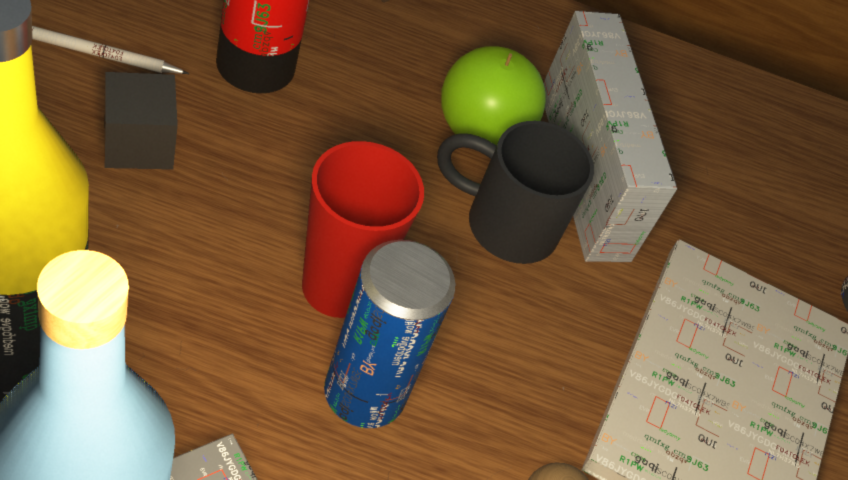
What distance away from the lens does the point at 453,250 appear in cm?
84.2

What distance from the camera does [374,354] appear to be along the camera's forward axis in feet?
2.207

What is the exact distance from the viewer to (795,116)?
1.012 metres

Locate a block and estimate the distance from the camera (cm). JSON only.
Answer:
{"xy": [140, 120], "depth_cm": 78.8}

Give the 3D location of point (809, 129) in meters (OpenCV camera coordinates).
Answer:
(0.325, -0.093, 1.006)

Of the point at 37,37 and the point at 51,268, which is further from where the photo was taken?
the point at 37,37

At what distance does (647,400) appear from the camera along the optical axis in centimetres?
78.3

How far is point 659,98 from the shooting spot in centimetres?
98.6

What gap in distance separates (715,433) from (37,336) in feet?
1.411

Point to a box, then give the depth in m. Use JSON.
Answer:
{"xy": [611, 134], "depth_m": 0.823}

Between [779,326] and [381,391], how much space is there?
31.4 centimetres

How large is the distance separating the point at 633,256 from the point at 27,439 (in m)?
0.512

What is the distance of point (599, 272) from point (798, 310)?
0.478ft

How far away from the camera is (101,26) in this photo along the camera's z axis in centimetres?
89.3

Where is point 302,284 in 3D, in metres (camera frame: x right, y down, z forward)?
(-0.080, 0.029, 0.791)

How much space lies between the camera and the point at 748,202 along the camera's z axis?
938 mm

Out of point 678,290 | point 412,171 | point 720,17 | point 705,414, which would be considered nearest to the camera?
point 412,171

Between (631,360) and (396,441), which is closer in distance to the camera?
(396,441)

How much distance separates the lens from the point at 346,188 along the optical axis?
0.759 m
